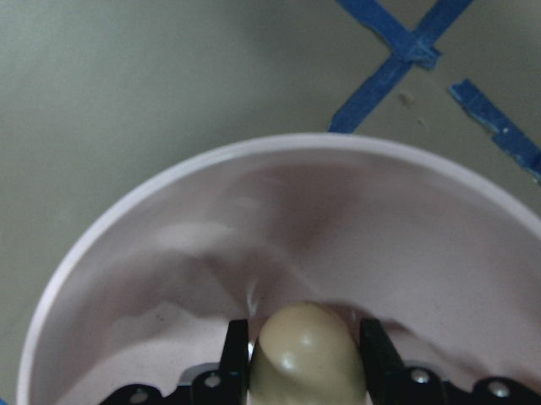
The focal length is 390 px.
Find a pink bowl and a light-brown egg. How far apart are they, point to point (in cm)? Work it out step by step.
Pink bowl: at (169, 254), depth ≈ 14.7 cm
Light-brown egg: at (308, 368), depth ≈ 12.4 cm
Gap across the image ≈ 6.0 cm
Depth gap = 14.7 - 12.4 = 2.3 cm
Distance = √(gap across the image² + depth gap²) = √(6.0² + 2.3²) = 6.4 cm
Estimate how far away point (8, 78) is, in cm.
16.1
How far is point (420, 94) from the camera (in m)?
0.153
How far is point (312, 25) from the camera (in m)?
0.152
